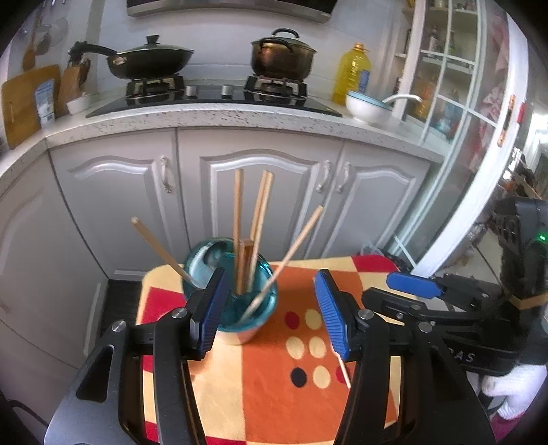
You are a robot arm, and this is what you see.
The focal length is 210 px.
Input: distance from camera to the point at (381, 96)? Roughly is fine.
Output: 0.92 m.
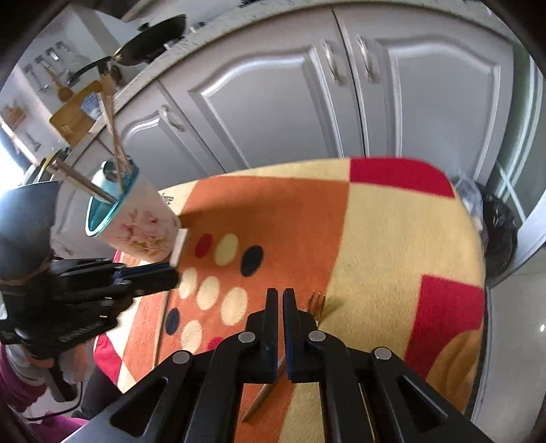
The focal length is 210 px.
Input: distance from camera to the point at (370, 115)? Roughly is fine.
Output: 0.38 m.
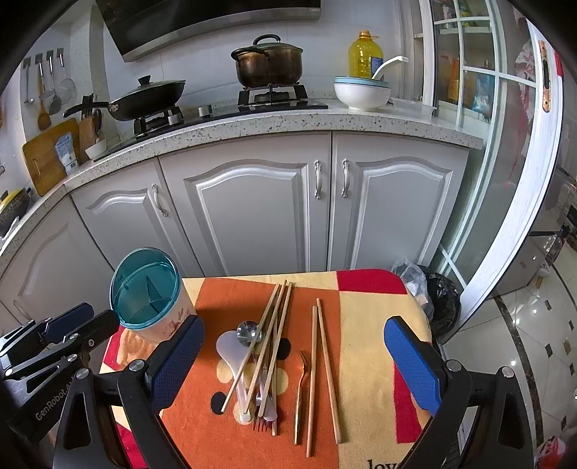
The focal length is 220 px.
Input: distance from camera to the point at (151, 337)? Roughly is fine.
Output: 0.24 m.
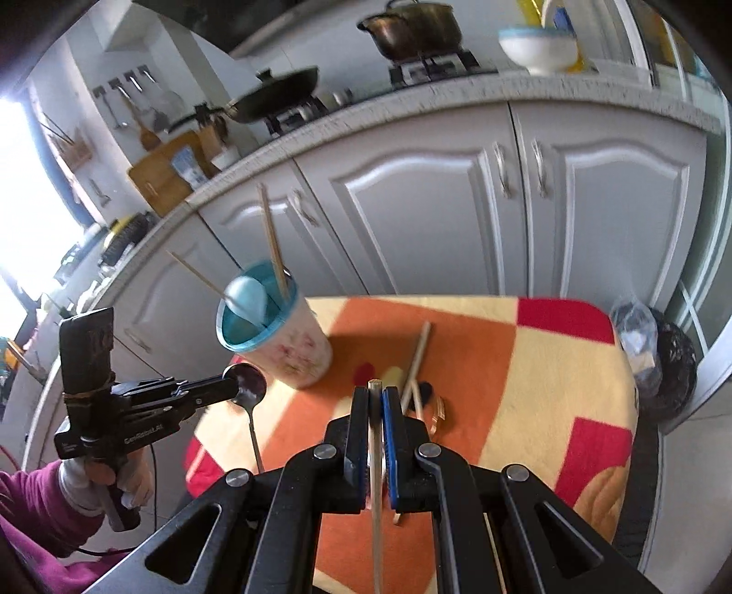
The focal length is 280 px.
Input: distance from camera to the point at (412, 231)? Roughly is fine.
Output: 0.59 m.
